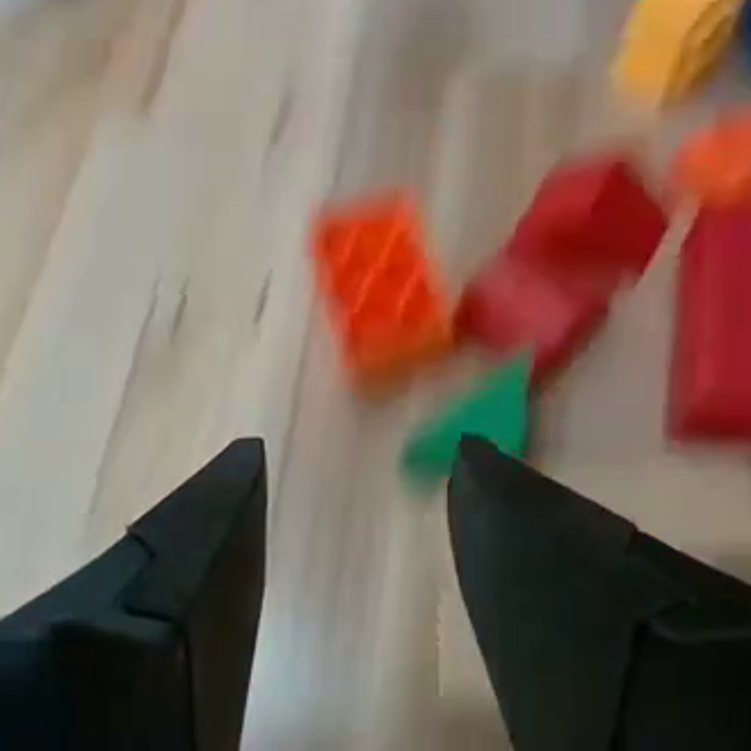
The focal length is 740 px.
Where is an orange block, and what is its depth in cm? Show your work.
Position in the image: (377, 270)
Edges: (354, 202), (406, 372)
Size in the image = √((406 - 354)² + (372 - 202)²) = 178 px
Physical size ≈ 5.3 cm
Distance from the camera = focal length · physical size / size in the image = 740 · 5.3 / 178 = 22.0 cm
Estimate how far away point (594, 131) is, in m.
0.24
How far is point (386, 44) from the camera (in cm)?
27.6
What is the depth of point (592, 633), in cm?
6.6
